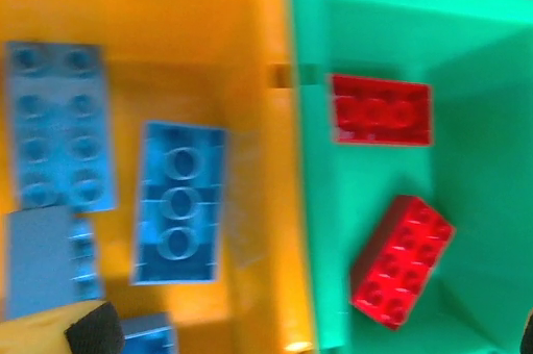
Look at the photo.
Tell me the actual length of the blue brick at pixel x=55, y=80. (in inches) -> 2 in.
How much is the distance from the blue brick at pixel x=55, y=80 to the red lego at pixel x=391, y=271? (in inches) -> 7 in.
